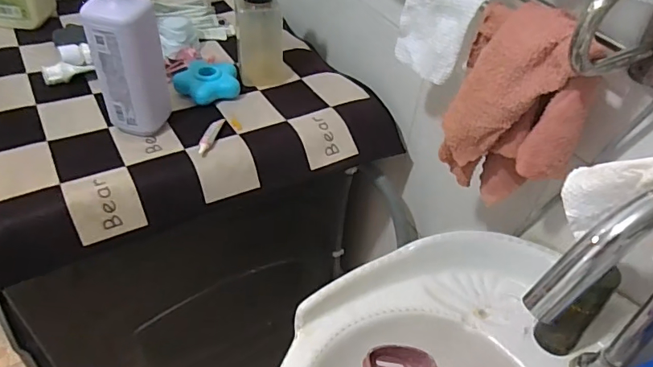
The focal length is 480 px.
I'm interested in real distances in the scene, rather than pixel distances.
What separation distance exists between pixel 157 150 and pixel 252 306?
1.583 feet

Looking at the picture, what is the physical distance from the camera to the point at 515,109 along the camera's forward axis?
443mm

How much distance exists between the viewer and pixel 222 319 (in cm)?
98.8

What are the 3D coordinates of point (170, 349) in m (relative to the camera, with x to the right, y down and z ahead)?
(-0.308, 0.327, 0.939)

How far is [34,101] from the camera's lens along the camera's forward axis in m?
0.710

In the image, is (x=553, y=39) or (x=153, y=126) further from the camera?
(x=153, y=126)

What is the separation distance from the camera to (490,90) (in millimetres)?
452

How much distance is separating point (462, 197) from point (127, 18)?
531 mm

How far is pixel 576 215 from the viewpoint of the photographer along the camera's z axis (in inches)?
13.76

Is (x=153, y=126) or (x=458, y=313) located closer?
(x=458, y=313)

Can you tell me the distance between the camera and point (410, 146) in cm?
81.6

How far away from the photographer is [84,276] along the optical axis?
27.53 inches

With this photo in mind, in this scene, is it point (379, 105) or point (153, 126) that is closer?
point (153, 126)

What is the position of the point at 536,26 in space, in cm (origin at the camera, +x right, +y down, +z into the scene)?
(18.7, -14.0, 42.3)

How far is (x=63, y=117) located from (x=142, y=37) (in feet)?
0.658

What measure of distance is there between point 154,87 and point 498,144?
444 millimetres

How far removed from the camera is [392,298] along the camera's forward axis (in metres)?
0.598

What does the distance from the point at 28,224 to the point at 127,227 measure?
0.361 ft

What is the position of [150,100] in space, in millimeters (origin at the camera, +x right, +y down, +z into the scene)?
(-237, -112, 643)

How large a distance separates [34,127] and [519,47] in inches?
24.95

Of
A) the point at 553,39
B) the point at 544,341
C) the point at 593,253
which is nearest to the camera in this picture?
the point at 593,253

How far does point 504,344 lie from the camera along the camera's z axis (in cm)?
56.4

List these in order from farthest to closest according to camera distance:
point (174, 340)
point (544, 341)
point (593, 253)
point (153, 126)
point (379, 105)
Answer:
point (174, 340), point (379, 105), point (153, 126), point (544, 341), point (593, 253)
